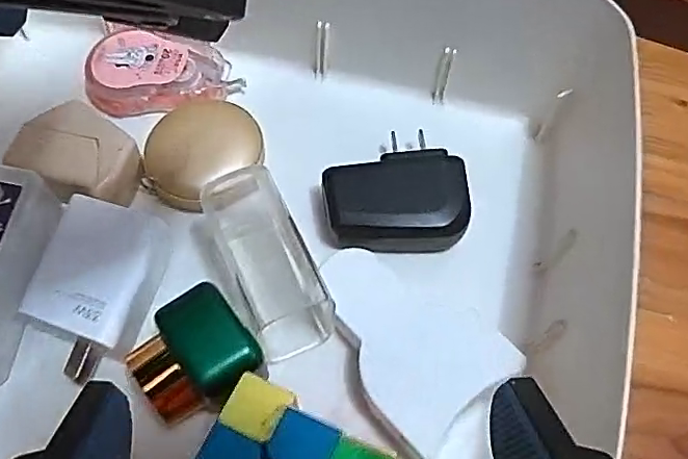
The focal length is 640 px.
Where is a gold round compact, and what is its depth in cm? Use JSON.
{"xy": [206, 138], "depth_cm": 27.1}
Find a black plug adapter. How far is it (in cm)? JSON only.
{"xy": [398, 201], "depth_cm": 25.0}
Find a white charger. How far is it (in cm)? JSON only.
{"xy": [97, 279], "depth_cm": 23.1}
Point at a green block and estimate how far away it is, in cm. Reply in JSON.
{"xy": [211, 336], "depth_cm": 21.1}
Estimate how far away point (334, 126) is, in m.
0.293
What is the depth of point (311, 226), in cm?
27.0
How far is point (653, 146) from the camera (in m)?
0.292
